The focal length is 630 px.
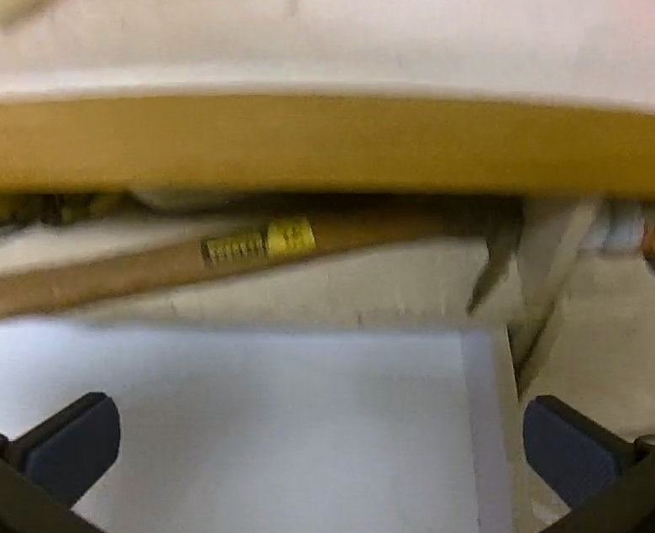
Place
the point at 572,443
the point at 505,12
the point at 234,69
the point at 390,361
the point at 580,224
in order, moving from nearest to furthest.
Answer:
the point at 572,443
the point at 234,69
the point at 505,12
the point at 580,224
the point at 390,361

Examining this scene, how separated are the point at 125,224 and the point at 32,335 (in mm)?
136

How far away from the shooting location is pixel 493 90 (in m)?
0.213

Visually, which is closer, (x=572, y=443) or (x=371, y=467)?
(x=572, y=443)

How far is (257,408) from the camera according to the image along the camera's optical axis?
0.412 meters

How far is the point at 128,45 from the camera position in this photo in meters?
0.221

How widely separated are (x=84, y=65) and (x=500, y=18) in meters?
0.168

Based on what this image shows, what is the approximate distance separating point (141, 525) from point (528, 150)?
314 millimetres

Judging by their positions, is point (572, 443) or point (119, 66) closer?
point (572, 443)

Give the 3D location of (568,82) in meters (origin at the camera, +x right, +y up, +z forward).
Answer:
(0.090, 0.068, 0.215)

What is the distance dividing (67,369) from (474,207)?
0.305 meters

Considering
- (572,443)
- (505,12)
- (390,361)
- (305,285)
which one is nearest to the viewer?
(572,443)

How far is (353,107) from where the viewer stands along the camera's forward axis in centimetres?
21.9

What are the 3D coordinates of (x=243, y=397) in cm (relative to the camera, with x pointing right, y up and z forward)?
(-5.7, -8.9, 41.6)

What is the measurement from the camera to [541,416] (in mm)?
120

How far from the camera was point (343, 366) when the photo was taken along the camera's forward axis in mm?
431

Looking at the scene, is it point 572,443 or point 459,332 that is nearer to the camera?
point 572,443

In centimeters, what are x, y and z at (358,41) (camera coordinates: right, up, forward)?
(1.2, 8.4, 22.4)

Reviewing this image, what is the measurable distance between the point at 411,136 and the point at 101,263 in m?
0.205

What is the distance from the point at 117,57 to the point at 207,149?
50 millimetres

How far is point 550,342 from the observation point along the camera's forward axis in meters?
0.338

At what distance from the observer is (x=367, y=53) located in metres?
0.219

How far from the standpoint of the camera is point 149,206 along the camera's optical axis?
0.395 meters
